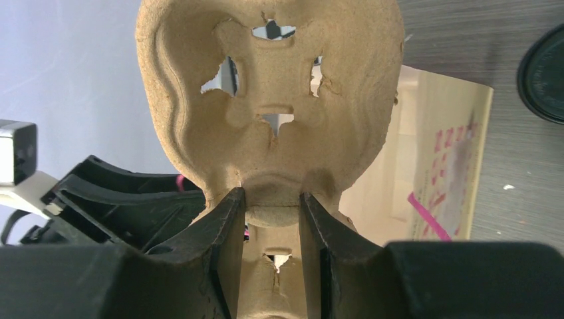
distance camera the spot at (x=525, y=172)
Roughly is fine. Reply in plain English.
It's about 0.35 m away.
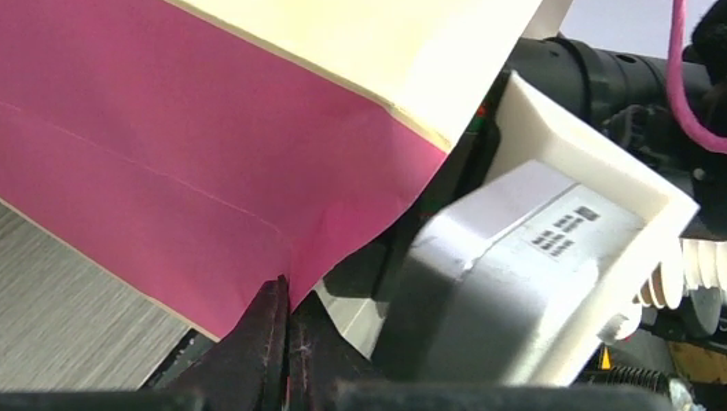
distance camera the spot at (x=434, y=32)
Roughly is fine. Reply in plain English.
It's about 0.11 m away.
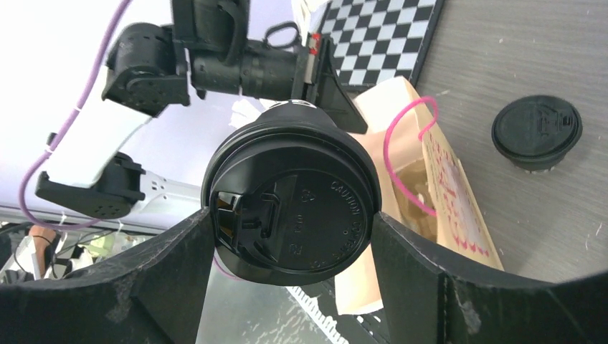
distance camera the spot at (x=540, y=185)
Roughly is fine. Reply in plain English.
It's about 0.45 m away.
